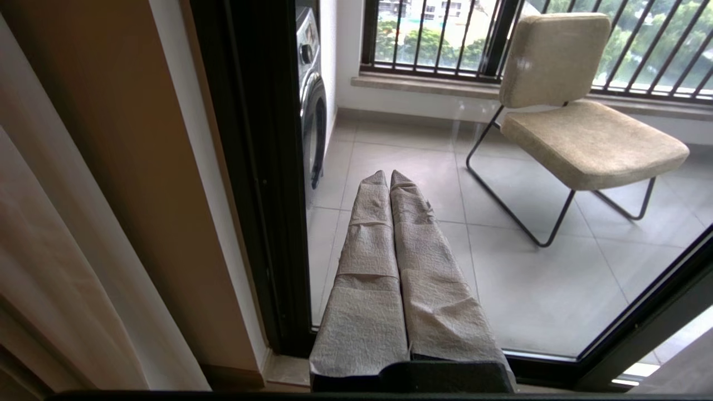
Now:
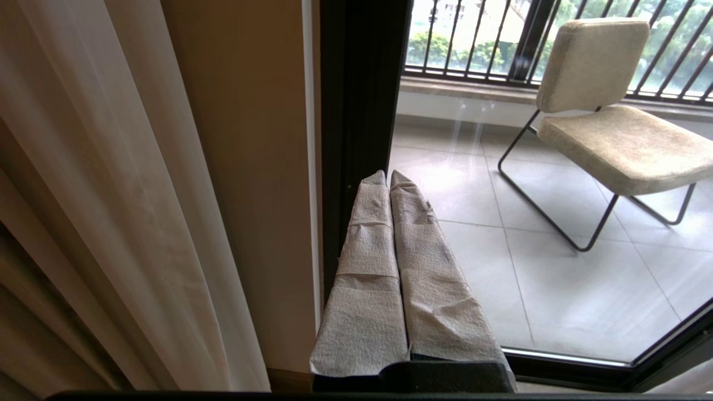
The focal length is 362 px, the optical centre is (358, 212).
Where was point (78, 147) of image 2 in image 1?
out of view
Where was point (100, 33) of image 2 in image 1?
out of view
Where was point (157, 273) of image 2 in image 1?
[40, 269]
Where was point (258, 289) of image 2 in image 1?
[179, 285]
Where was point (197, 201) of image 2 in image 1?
[73, 197]
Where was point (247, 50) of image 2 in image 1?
[103, 44]
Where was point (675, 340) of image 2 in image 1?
[613, 333]
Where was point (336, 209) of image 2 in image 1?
[249, 204]
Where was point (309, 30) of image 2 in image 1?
[175, 23]
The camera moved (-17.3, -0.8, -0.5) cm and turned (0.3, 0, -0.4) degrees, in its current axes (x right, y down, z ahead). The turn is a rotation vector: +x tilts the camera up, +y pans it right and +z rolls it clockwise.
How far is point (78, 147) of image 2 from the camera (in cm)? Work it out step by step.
In image 1: out of view, so can't triangulate
Estimated depth ≈ 38.3 cm
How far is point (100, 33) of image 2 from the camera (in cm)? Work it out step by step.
In image 1: out of view, so can't triangulate
Estimated depth ≈ 33.5 cm
